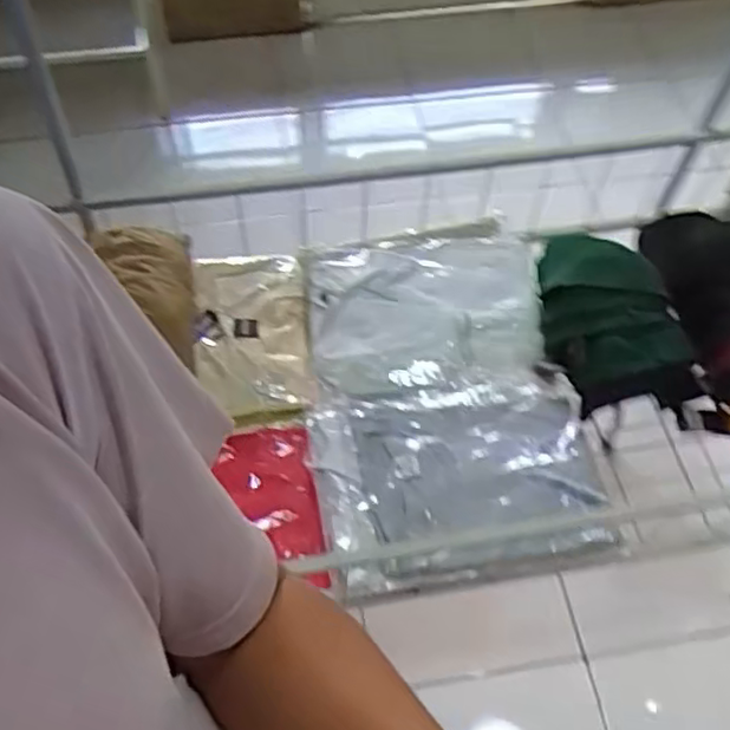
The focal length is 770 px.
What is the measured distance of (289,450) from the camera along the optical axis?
1091 mm

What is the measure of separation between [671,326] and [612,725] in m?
0.77

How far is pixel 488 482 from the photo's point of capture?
1058 millimetres

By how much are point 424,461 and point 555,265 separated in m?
0.42

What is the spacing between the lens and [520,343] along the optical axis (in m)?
1.22

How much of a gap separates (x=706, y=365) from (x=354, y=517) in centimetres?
57.9

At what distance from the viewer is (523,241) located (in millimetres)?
1321

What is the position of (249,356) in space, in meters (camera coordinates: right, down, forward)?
(-0.174, -0.013, 1.162)

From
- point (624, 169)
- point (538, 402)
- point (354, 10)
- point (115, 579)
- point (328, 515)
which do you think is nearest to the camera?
point (115, 579)

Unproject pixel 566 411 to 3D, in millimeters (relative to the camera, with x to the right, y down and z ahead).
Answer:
(303, 70, 1158)

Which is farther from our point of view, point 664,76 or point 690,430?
point 664,76

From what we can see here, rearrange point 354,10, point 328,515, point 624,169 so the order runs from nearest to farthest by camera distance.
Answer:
point 328,515, point 624,169, point 354,10

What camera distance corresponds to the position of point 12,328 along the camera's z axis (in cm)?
25.4

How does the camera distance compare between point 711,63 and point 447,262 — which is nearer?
point 447,262

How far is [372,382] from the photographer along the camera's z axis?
1.16 meters

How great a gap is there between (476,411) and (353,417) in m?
0.18

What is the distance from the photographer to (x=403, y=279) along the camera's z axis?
1.24 m

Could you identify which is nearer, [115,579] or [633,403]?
[115,579]

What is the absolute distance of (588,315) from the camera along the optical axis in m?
1.16

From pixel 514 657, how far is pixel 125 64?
171.5cm

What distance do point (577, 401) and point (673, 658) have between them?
615mm

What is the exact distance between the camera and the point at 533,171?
2062mm

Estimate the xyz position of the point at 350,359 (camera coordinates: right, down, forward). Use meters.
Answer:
(-0.023, -0.008, 1.178)
